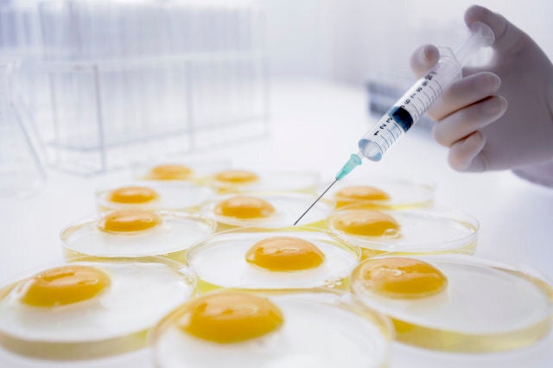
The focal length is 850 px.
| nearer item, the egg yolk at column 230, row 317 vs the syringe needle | egg yolk |
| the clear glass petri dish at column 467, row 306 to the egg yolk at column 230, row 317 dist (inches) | 4.3 |
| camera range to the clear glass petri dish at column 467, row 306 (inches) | 15.1 |
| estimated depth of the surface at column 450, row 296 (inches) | 15.4 |
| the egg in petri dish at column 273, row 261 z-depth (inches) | 16.5 |
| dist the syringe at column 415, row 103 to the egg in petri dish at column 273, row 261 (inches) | 5.1 |
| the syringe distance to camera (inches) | 18.8 |
